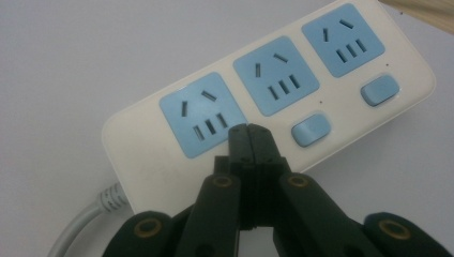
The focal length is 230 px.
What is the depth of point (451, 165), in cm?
13.9
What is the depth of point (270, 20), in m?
0.159
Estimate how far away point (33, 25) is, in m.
0.157
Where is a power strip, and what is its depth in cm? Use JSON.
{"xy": [268, 101], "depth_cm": 11.6}
